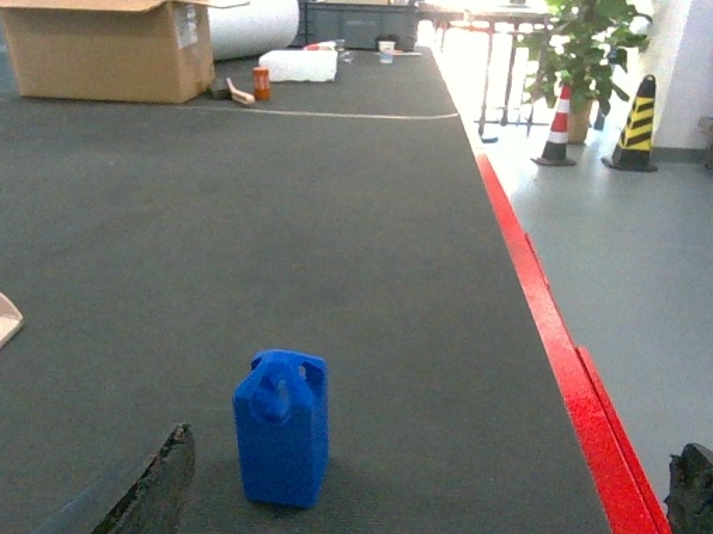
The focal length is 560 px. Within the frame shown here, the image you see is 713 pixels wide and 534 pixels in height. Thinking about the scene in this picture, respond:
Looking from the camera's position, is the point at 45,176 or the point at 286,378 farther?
the point at 45,176

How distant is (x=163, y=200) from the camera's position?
0.843 meters

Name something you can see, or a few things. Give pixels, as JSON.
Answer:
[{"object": "potted plant", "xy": [589, 23]}]

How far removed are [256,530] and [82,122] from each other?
3.869 feet

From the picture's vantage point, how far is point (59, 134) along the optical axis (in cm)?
116.7

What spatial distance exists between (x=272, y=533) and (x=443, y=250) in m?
0.449

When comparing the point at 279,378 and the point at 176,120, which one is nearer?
the point at 279,378

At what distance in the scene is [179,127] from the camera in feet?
4.052

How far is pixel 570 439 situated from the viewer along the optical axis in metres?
0.393

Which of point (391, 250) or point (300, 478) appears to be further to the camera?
point (391, 250)

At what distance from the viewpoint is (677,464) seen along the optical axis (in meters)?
0.095

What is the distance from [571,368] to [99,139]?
1014 mm

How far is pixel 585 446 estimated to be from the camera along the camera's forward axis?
1.293ft

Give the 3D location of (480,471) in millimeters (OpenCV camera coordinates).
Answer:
(81, 135, 363)

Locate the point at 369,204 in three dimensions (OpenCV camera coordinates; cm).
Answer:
(1.9, -9.3, 84.8)

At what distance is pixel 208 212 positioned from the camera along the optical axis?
80.1 cm

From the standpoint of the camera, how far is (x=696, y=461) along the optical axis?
0.091m

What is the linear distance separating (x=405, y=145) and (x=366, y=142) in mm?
82
